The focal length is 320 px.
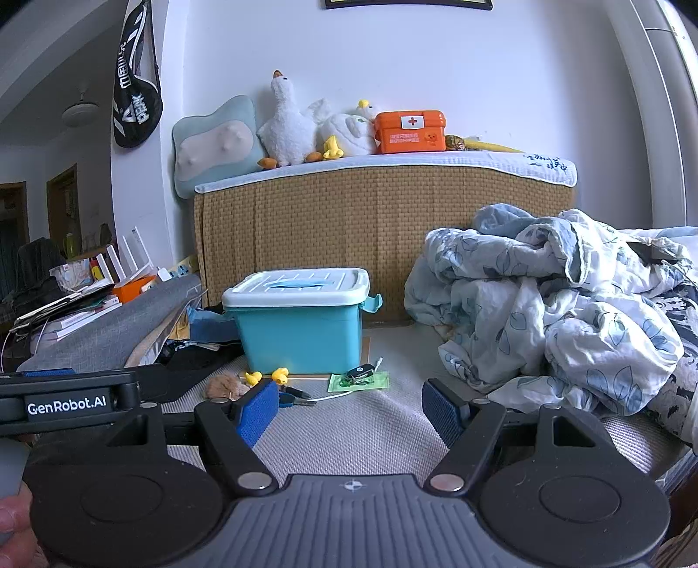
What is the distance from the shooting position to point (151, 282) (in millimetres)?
849

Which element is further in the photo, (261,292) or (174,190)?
(174,190)

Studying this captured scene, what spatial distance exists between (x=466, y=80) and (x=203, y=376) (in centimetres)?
115.9

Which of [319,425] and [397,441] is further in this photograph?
[319,425]

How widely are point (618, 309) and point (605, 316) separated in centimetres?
3.4

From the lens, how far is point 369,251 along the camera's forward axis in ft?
2.809

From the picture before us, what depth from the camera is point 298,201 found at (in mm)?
839

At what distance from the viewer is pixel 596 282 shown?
0.390 meters

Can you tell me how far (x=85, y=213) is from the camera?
2.260 metres

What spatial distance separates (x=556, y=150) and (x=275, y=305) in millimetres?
1086

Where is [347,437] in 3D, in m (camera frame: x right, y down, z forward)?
(-0.003, 0.175, 0.427)

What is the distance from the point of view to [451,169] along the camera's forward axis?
2.600 feet

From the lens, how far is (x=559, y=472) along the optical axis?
0.170 ft

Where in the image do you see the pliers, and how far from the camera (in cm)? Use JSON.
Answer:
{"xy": [289, 398], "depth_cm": 51.9}

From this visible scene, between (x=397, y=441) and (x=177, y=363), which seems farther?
(x=177, y=363)

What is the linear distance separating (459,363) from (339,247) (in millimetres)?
478

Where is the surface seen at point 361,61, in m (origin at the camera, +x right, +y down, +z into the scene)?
(0.038, -0.809, 0.830)

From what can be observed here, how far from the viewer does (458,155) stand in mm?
794
